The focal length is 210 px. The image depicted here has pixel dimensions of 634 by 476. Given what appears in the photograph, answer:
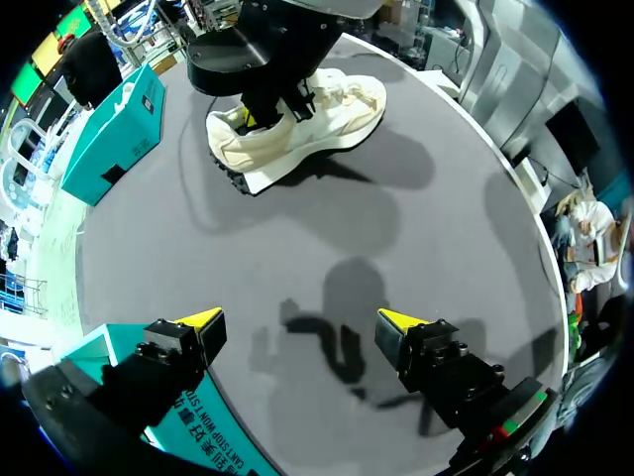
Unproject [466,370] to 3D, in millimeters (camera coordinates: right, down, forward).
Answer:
(57, 48, 48)

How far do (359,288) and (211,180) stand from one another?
272 millimetres

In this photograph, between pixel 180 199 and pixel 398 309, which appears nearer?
pixel 398 309

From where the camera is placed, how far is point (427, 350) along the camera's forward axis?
2.64 inches

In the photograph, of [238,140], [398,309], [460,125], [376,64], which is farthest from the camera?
[376,64]

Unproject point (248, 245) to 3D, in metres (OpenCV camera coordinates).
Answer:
(-0.080, 0.012, 0.268)

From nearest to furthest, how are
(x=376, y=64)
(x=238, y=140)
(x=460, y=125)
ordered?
1. (x=238, y=140)
2. (x=460, y=125)
3. (x=376, y=64)

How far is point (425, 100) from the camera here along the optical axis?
318mm

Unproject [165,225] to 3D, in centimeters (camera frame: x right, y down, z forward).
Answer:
(-24.1, -1.8, 29.3)

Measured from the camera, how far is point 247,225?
27.6 cm

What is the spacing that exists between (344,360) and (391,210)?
198mm

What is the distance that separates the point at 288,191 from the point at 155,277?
257 mm

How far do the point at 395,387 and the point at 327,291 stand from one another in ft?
0.52

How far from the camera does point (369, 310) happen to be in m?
0.23

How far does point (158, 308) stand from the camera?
255 mm

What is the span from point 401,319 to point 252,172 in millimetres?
238

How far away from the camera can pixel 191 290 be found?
0.26 meters

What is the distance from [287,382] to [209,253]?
0.20 m

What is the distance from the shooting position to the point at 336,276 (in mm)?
245

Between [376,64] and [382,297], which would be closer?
[382,297]

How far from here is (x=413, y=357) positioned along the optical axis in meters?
0.07

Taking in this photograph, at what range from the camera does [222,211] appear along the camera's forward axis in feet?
0.94

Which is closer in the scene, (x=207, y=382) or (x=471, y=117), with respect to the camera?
(x=207, y=382)
